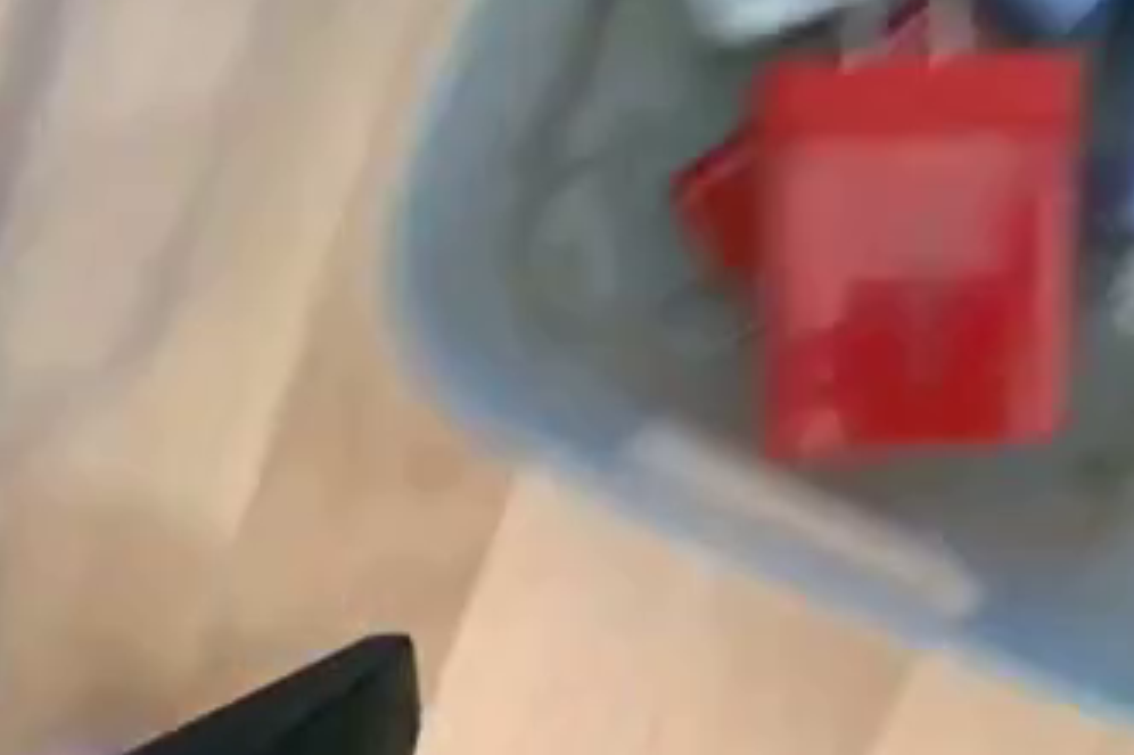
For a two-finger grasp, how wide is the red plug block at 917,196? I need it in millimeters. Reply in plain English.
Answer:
Maybe 47 millimetres.
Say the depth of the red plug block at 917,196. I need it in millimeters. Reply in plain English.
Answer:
163 millimetres from the camera.
